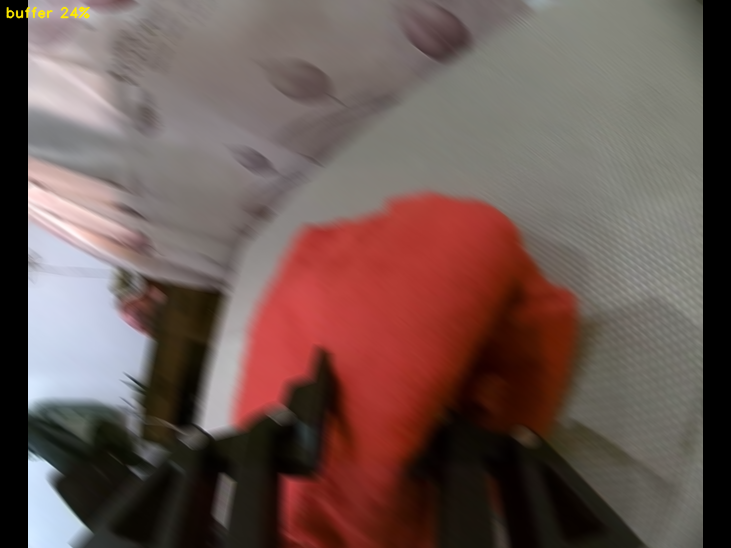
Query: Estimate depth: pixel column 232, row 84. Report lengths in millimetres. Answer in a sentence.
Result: I'd say 269 millimetres.
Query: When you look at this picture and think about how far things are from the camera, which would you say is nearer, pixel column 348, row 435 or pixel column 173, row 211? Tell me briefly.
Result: Pixel column 348, row 435, by the look of it.
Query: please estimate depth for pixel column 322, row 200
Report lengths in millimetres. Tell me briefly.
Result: Close to 358 millimetres.
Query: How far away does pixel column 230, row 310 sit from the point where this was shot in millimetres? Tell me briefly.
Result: Approximately 623 millimetres.
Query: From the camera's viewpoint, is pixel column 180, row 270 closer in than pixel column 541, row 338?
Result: No.
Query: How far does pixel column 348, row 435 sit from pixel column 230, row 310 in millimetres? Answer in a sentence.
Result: It's about 622 millimetres.
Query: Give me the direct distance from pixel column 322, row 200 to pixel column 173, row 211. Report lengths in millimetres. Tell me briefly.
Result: Around 501 millimetres, point to point.
